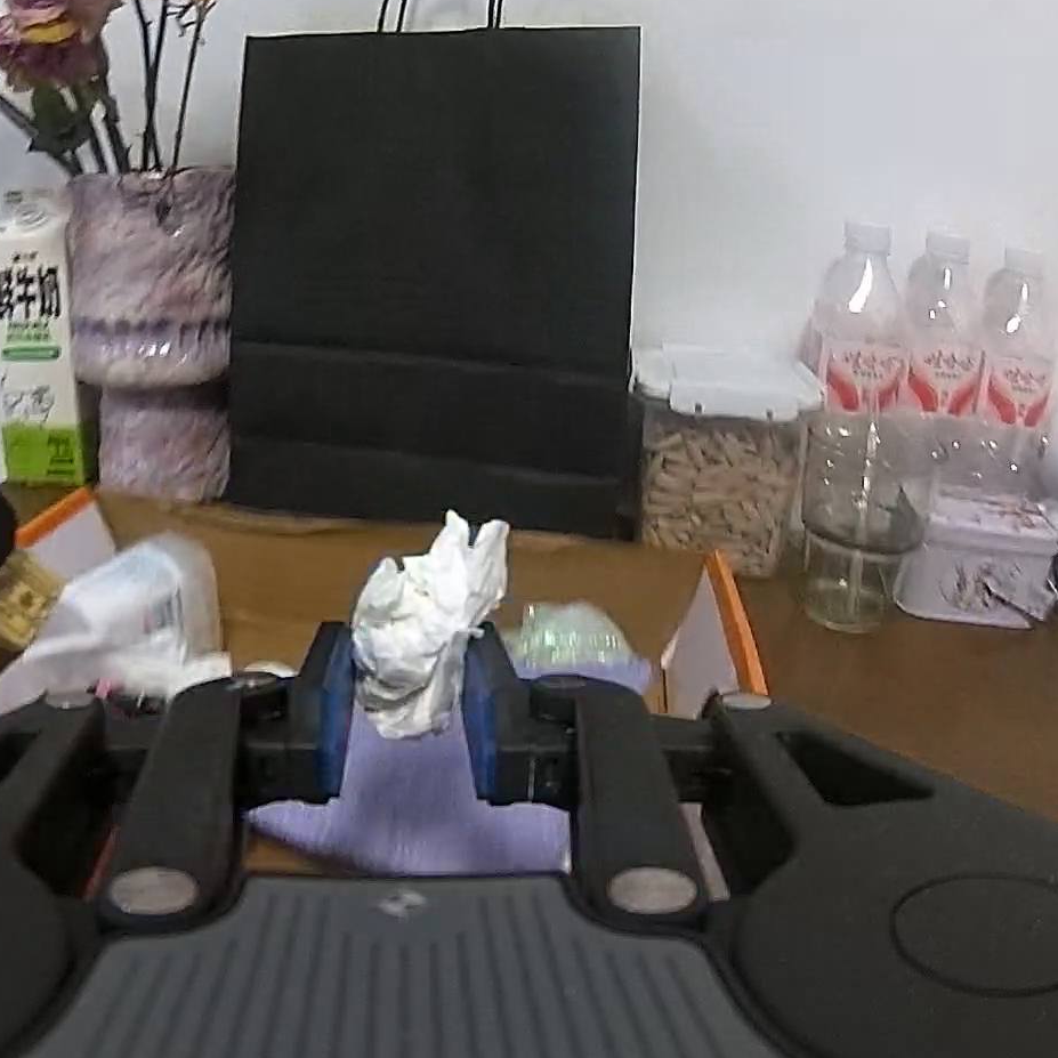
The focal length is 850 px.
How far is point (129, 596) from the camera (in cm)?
35.0
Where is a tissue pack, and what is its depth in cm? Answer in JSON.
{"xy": [143, 600], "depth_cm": 35.3}
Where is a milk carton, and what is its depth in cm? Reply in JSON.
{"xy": [34, 349], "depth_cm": 60.8}
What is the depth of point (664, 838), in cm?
6.4
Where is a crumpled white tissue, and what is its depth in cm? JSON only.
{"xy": [434, 600], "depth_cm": 13.9}
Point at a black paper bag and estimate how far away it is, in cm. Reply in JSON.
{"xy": [439, 281], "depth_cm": 49.8}
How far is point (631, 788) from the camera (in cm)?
7.3
